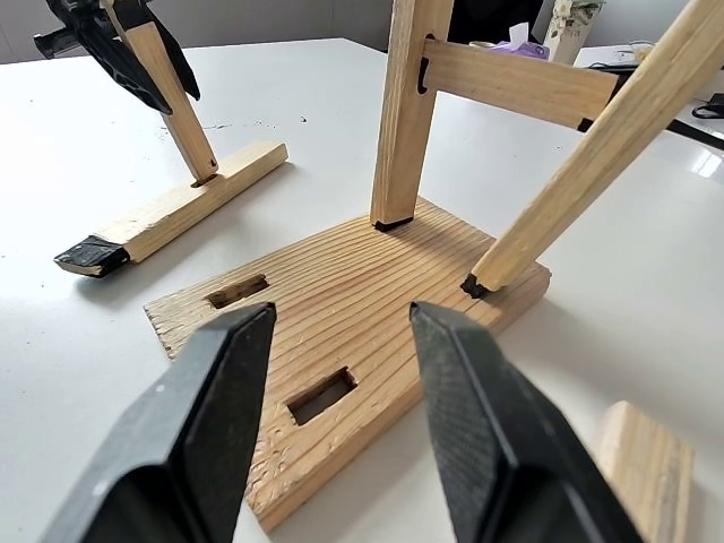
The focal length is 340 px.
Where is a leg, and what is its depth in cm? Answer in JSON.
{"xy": [415, 17], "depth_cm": 18.4}
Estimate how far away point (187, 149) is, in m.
0.286
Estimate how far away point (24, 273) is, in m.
0.241
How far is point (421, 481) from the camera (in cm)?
16.3
